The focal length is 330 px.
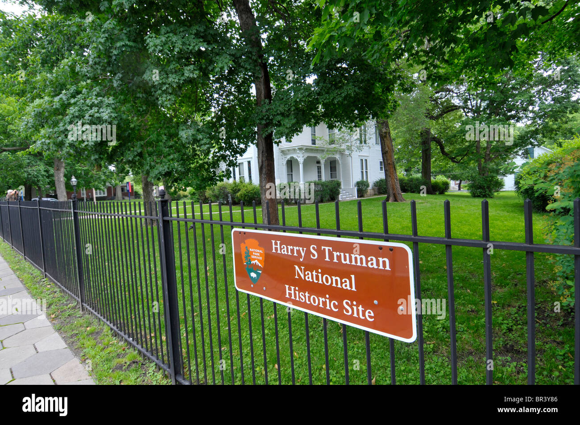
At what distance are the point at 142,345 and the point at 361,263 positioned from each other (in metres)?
3.27

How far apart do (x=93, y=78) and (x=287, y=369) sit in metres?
8.85

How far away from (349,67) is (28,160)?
27001mm

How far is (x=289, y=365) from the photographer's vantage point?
148 inches

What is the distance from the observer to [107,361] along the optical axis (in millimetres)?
3852

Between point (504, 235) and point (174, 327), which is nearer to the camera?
point (174, 327)

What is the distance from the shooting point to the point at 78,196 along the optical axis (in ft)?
156

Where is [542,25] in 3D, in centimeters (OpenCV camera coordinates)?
(595, -440, 780)

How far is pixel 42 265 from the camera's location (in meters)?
7.61

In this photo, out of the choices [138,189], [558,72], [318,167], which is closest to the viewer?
[558,72]

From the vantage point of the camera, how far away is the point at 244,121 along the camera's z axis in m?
10.3

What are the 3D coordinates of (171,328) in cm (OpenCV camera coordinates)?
(-119, 117, 334)

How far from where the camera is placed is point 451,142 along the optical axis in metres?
28.2

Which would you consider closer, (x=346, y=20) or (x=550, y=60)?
(x=346, y=20)

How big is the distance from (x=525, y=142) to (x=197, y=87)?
80.7 ft

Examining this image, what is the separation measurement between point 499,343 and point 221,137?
8.61 meters

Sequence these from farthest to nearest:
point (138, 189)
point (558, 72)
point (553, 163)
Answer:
point (138, 189), point (558, 72), point (553, 163)

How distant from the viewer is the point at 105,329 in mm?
4676

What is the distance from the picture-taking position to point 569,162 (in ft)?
10.9

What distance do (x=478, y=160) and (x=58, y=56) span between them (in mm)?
26195

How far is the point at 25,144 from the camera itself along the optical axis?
960 inches

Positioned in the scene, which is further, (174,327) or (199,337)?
(199,337)

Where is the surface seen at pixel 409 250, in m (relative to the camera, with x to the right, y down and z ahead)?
(0.56, 0.18, 1.55)
